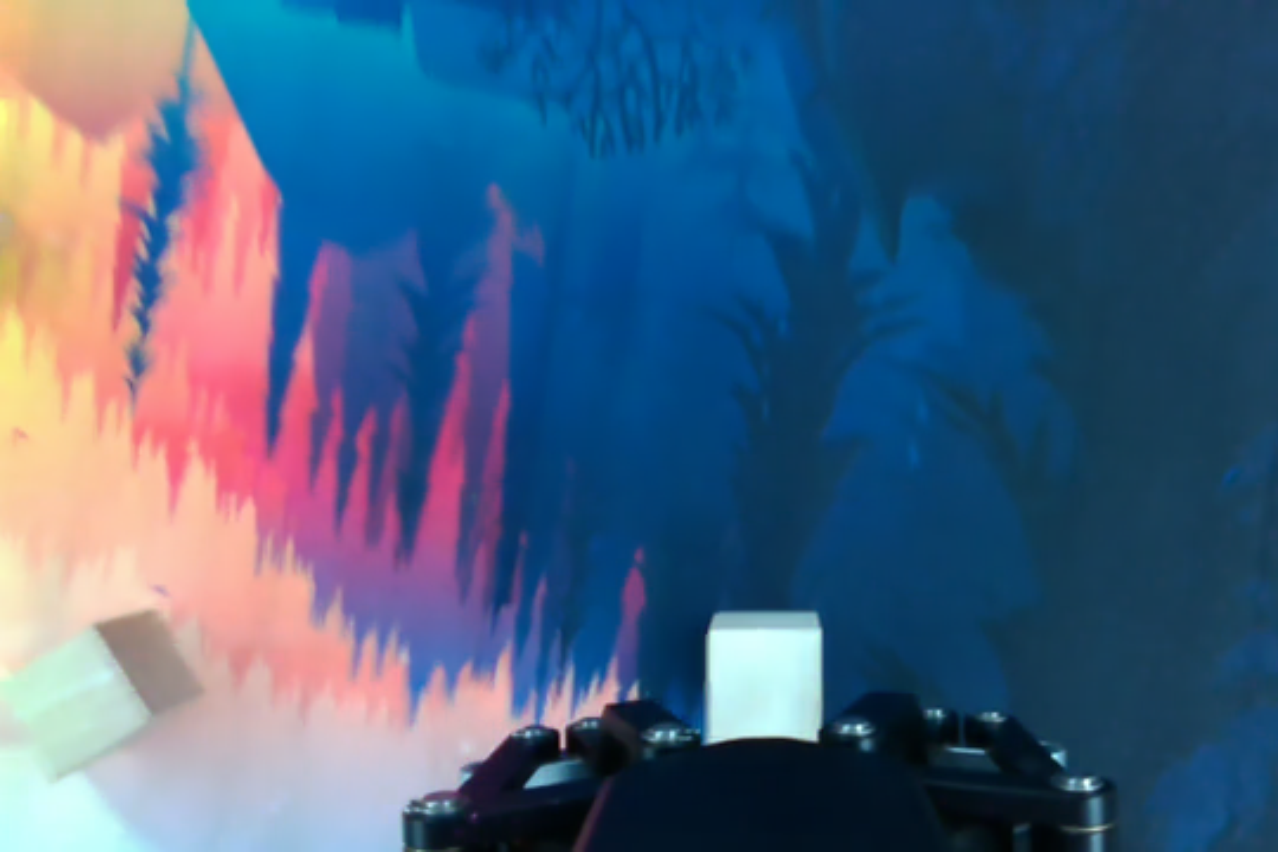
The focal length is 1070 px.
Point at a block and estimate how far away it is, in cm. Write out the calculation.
Pixel: (112, 678)
Edges: (72, 640), (130, 738)
Size in the image = sqrt((130 - 72)^2 + (738 - 640)^2) = 114 px
Real size ≈ 3.0 cm
Depth = focal length * real size / size in the image = 1070 * 3.0 / 114 = 28.2 cm
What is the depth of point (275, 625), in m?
0.31
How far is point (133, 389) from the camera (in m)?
0.31
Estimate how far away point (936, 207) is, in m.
0.32
